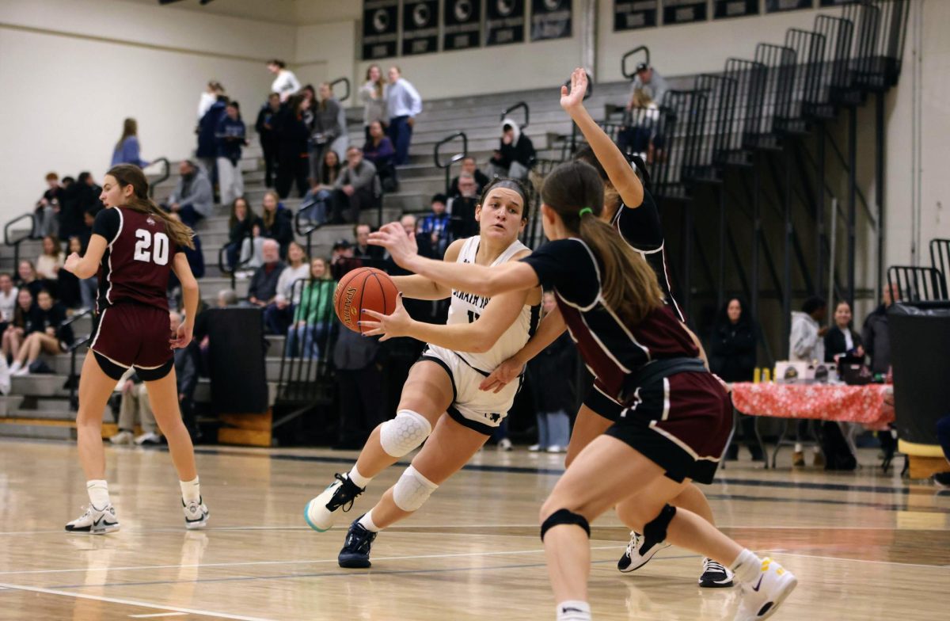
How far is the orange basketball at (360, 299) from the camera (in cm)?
520.3
